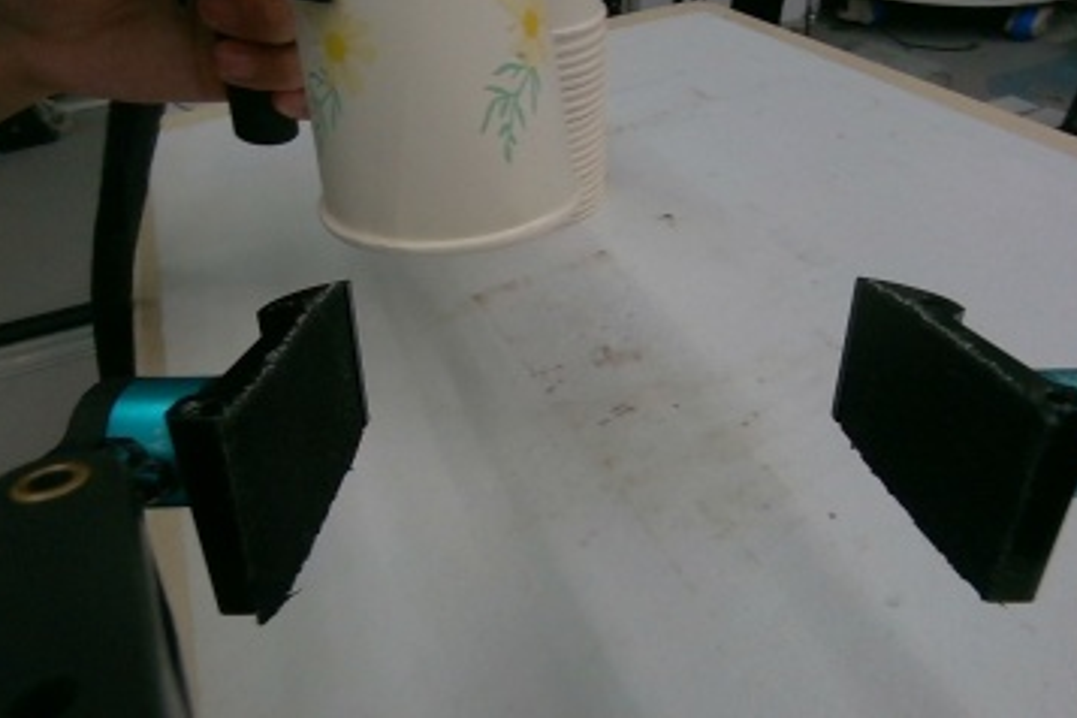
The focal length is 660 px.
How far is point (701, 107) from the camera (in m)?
0.47
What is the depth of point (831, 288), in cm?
30.7
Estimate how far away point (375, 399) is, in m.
0.27
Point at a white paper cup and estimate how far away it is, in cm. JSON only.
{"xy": [429, 67], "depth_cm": 14.0}
